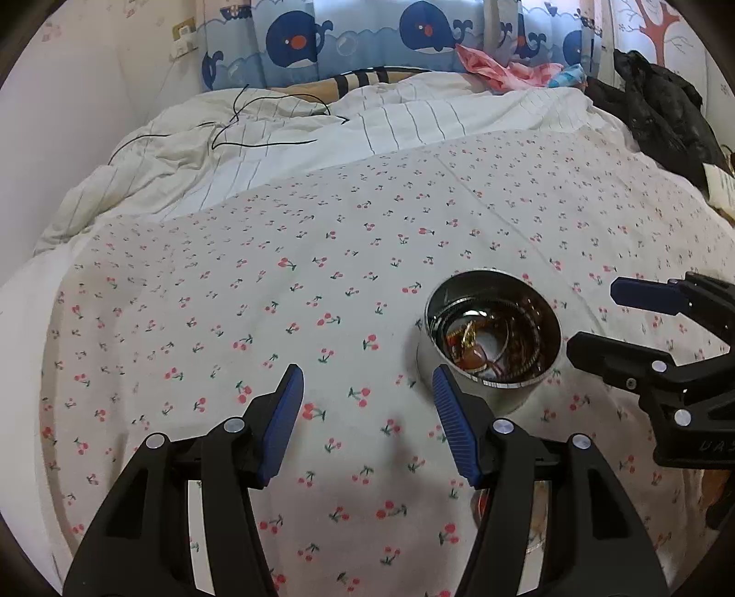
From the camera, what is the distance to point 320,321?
23.5 centimetres

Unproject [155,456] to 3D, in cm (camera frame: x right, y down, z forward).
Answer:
(-6.0, 4.5, 5.5)

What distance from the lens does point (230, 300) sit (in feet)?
0.846

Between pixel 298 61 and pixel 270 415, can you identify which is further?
pixel 298 61

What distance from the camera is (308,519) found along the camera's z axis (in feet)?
0.454

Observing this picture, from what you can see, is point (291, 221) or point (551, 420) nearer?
point (551, 420)

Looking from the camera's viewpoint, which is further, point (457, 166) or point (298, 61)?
point (298, 61)

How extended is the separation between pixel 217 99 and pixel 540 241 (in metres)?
0.978

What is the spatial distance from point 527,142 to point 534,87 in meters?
0.470

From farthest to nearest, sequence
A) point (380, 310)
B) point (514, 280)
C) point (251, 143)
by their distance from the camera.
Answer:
point (251, 143) > point (380, 310) > point (514, 280)

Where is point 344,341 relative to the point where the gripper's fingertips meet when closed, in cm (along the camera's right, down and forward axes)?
(-1.6, -0.2, 8.9)

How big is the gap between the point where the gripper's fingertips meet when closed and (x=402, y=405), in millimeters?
69

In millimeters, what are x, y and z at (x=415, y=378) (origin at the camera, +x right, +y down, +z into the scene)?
(36, 56, 194)

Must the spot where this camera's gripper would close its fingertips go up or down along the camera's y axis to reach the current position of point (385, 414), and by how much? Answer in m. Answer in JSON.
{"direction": "down", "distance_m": 0.043}

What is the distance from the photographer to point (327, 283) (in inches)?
10.52

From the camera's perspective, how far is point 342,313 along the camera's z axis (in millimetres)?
237

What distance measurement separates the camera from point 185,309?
0.253 metres

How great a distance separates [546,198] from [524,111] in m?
0.438

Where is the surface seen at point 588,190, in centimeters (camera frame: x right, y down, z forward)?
(34.3, -16.7, 30.9)

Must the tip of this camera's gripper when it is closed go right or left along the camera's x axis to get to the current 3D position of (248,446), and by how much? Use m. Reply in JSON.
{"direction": "left", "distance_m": 0.034}

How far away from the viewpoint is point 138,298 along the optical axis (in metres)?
0.293

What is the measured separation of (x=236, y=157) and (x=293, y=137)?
5.89 inches

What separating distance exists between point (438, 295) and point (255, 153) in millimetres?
586

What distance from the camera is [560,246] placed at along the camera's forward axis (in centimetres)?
25.1

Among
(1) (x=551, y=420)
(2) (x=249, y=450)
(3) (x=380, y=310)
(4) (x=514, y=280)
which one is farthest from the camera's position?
(3) (x=380, y=310)

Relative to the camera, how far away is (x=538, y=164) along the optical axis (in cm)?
37.7

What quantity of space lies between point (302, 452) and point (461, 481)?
0.108 metres
